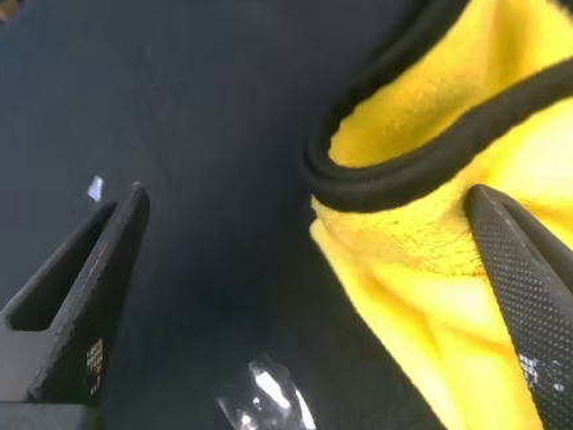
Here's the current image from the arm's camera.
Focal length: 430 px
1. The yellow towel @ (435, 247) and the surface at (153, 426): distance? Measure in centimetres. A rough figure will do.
15cm
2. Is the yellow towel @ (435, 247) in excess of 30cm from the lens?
nope
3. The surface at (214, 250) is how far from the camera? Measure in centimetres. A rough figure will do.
22cm
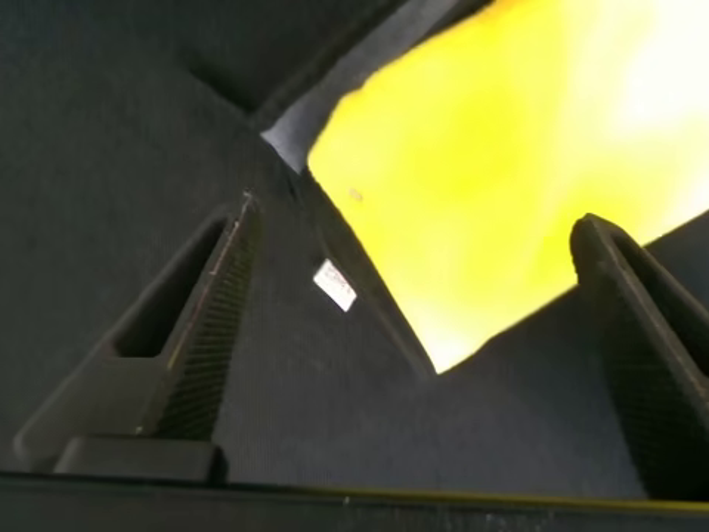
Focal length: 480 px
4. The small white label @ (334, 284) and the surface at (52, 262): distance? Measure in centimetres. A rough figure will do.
14cm
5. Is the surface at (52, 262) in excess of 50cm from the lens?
nope
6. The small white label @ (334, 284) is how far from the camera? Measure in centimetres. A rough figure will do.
24cm
